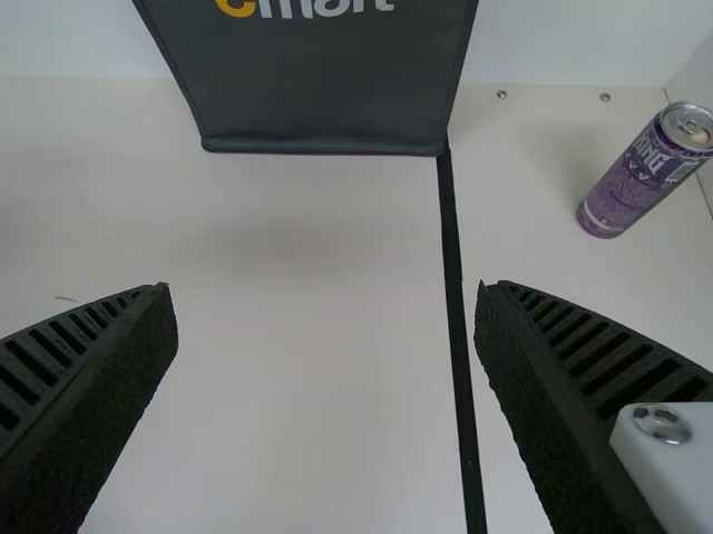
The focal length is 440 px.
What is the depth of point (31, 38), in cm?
54.0
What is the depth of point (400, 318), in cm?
45.1
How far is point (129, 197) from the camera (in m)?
0.509
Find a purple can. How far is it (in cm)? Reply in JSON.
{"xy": [641, 178], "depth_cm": 39.9}
